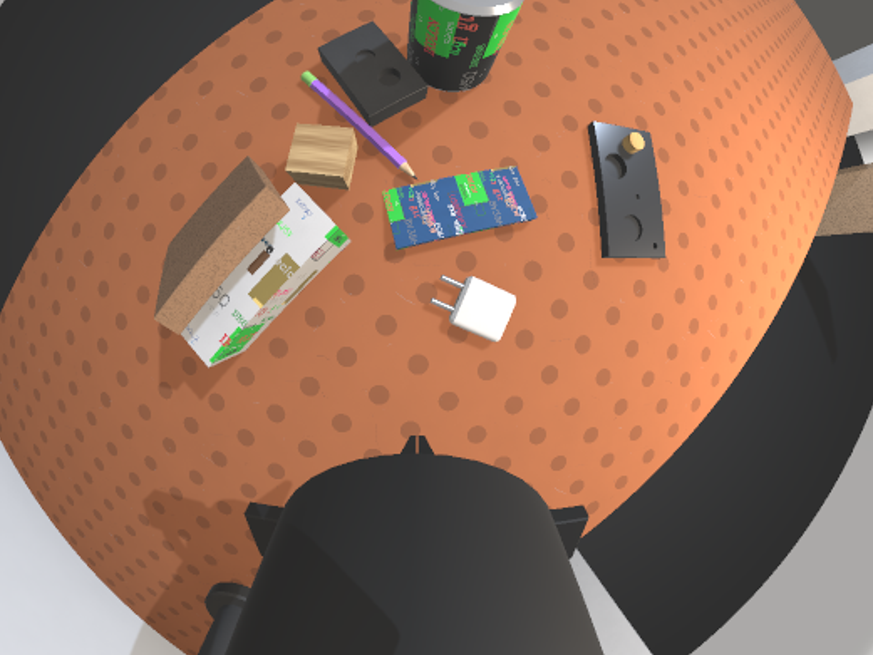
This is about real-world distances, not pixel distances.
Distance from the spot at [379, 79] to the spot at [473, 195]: 12.5 centimeters
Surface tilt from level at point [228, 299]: 0 deg
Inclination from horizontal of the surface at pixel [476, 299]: 0 deg
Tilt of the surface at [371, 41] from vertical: 89 deg
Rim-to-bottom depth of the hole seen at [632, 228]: 0.5 centimeters
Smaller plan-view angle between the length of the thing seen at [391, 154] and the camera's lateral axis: 46 deg
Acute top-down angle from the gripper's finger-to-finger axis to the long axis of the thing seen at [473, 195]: 14 deg
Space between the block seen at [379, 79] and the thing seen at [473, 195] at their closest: 5.6 centimeters
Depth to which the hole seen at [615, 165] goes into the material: 0.8 centimeters
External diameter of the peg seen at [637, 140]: 1.7 centimeters
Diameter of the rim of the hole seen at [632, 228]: 2.4 centimeters
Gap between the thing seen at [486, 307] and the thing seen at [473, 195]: 2.7 centimeters
